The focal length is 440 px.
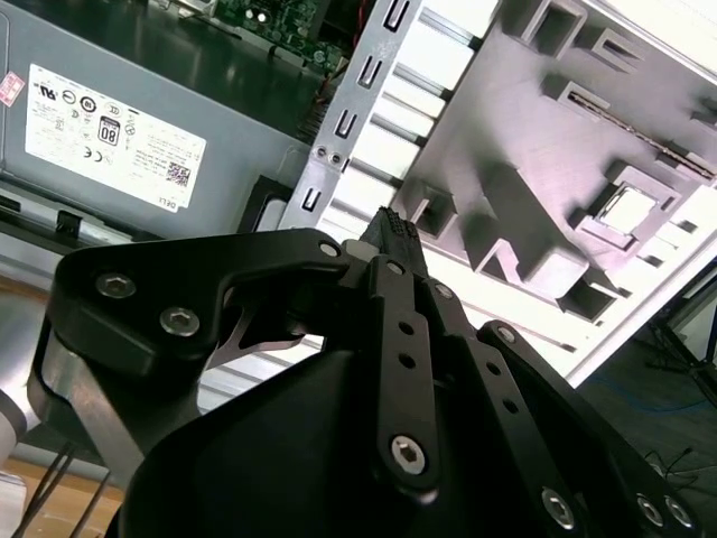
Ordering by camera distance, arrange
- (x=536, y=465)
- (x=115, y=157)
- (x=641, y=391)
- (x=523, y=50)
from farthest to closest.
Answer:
(x=641, y=391) > (x=523, y=50) > (x=115, y=157) > (x=536, y=465)

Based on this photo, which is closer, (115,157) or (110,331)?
(110,331)

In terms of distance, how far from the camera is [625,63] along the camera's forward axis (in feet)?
0.96

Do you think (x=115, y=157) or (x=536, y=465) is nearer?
(x=536, y=465)

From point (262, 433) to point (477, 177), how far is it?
0.33m

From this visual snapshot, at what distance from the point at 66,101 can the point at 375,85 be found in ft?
0.45

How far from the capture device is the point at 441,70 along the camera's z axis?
32.7 centimetres

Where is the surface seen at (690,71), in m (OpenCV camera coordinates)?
(0.238, -0.140, 0.314)

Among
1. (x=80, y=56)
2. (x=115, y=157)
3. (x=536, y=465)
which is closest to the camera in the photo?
(x=536, y=465)

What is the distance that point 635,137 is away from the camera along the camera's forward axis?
342 millimetres

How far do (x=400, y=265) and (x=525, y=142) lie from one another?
10.63 inches

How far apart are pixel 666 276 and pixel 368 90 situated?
38.5cm

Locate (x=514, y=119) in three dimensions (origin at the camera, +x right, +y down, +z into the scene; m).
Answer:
(0.121, -0.113, 0.338)

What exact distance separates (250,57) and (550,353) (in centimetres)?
40.3

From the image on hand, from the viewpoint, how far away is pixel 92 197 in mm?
217

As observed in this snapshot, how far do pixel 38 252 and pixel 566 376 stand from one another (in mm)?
489

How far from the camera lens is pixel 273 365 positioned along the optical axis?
1.360 feet

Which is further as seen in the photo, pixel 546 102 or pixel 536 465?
pixel 546 102

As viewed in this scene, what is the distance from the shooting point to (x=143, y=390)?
74 millimetres

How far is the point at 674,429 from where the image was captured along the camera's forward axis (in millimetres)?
1770

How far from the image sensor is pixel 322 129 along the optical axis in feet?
0.60

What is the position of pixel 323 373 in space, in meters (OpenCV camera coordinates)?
(-0.006, 0.020, 0.082)

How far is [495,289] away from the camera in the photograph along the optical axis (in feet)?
1.41
